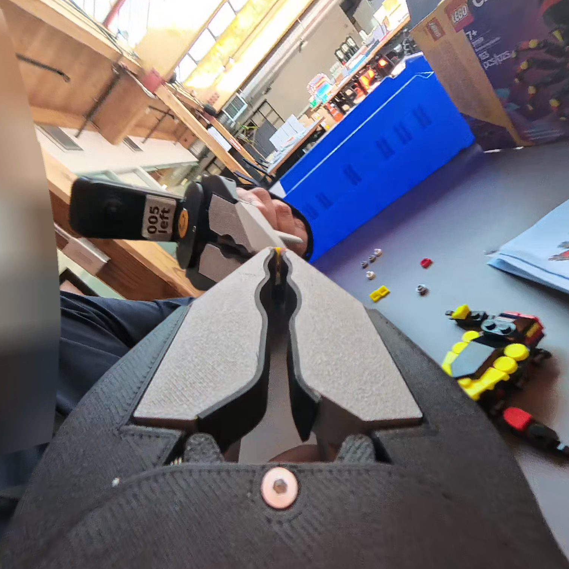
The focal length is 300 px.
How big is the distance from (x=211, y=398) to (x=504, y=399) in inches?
5.85

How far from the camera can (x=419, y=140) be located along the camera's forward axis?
1.142 ft

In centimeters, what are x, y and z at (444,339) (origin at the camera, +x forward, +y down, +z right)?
(19.7, 3.5, 10.2)

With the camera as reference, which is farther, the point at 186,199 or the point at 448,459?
the point at 186,199

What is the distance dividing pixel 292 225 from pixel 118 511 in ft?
0.80

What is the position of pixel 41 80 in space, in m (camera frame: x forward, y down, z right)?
(3.504, -2.433, -2.906)

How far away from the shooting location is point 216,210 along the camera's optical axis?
8.56 inches

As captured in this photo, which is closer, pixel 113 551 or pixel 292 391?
pixel 113 551

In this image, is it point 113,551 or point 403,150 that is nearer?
point 113,551

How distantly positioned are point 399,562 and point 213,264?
7.81 inches

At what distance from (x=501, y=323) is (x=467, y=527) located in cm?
12.9

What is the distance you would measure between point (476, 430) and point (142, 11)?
20.905 ft

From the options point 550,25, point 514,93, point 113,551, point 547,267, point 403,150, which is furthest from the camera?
point 403,150

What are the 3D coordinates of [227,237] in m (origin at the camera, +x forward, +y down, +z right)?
(0.212, -0.034, -0.041)

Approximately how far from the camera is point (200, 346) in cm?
8.1

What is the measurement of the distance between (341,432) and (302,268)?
62 millimetres

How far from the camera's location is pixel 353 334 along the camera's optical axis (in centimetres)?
8.7

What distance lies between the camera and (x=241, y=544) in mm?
44

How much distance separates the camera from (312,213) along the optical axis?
0.41m

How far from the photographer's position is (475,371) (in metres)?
0.14

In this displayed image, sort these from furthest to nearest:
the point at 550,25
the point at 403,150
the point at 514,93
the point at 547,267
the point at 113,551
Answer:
the point at 403,150, the point at 514,93, the point at 550,25, the point at 547,267, the point at 113,551

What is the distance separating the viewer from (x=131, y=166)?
463.9 centimetres

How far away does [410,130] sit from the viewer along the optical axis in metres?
0.34
